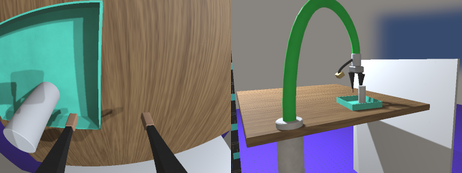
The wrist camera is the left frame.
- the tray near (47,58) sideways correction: 7.8 centimetres to the left
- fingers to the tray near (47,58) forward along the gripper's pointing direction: 2.8 centimetres
